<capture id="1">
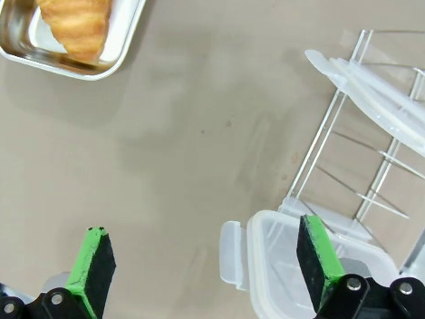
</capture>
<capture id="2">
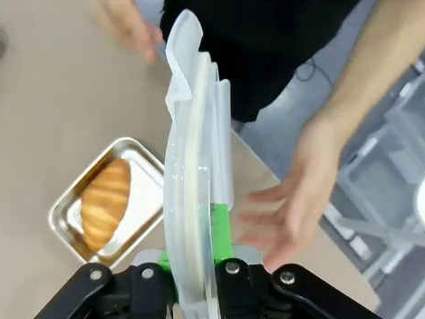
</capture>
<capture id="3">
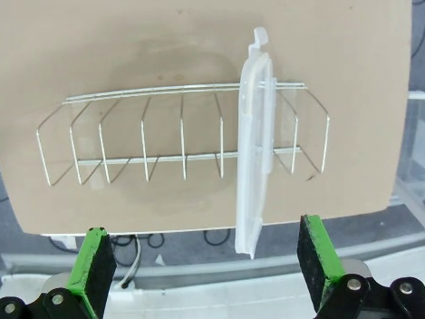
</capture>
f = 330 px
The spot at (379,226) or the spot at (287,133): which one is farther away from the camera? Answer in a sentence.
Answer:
When the spot at (379,226) and the spot at (287,133) are compared by camera distance, the farther is the spot at (379,226).
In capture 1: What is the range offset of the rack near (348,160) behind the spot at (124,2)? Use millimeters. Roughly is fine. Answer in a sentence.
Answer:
The front-to-back separation from the spot at (124,2) back to the rack near (348,160) is 58 millimeters.
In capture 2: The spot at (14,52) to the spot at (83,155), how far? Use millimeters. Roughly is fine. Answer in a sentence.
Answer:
The distance separating the spot at (14,52) and the spot at (83,155) is roughly 248 millimeters.
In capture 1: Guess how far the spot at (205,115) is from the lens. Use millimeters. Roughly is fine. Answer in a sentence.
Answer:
Looking through the camera, the spot at (205,115) is about 314 millimeters away.
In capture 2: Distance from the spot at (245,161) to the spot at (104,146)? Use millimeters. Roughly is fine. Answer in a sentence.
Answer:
The real-world distance between the spot at (104,146) and the spot at (245,161) is approximately 232 millimeters.
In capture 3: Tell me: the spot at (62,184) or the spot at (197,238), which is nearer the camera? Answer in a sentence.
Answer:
Between the spot at (62,184) and the spot at (197,238), the one that comes first in depth is the spot at (62,184).
